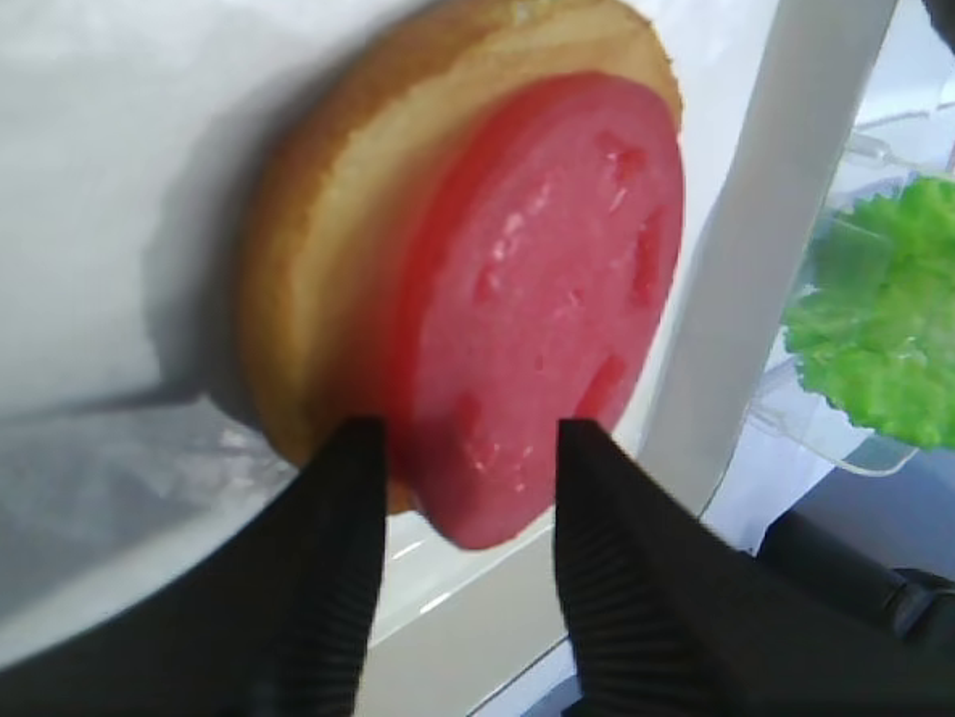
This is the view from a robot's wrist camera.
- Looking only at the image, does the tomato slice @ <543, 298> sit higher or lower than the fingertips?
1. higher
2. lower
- 1.
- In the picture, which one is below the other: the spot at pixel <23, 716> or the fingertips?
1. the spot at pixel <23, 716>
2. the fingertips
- 1.
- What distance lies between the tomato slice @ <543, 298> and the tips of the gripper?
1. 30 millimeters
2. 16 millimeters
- 1.
